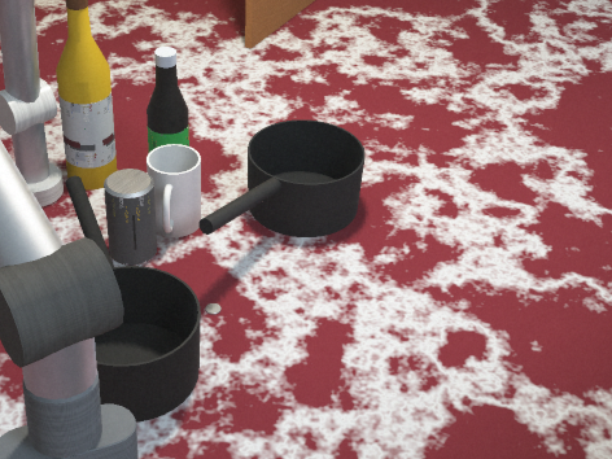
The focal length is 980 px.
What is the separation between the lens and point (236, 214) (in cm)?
127.2

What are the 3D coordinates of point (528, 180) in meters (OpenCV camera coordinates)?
(0.348, -0.076, 1.559)

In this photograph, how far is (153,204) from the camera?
130.5cm

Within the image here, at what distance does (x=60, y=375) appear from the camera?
72.2 centimetres

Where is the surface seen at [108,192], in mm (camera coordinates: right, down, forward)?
(-259, -48, 1273)

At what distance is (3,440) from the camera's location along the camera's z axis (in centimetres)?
77.6

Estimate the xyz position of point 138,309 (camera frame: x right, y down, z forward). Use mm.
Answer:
(-212, 101, 1233)

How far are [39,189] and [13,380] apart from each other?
34.7 cm

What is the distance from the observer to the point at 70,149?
1.439m

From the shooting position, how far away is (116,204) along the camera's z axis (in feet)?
4.184

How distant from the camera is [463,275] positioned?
4.485 ft

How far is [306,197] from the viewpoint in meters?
1.367

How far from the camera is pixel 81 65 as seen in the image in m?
1.355
